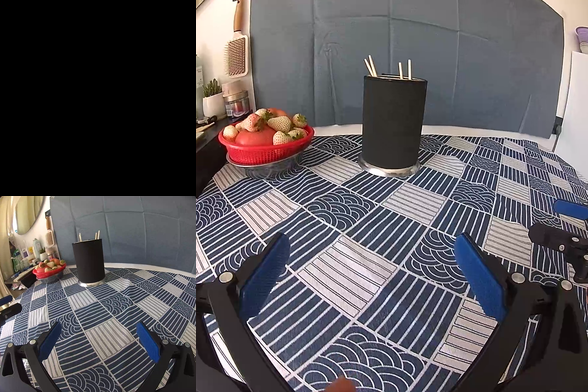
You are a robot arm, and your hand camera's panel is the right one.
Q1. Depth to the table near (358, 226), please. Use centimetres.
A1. 24.1 cm.

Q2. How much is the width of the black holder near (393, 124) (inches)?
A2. 3.9 in.

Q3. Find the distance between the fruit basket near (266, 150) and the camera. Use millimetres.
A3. 265 mm.

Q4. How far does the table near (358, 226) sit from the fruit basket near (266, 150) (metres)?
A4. 0.169 m.

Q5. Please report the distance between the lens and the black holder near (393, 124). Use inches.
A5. 12.0 in.

